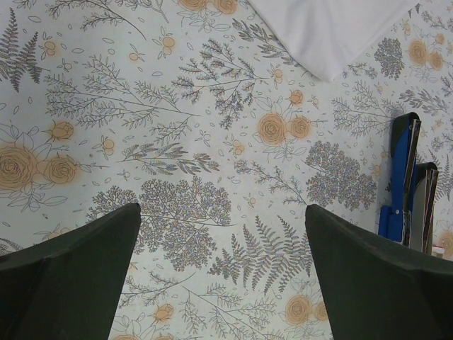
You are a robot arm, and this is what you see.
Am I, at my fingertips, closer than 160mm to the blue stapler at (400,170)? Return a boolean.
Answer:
false
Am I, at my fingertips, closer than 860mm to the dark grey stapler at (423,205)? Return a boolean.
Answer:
true
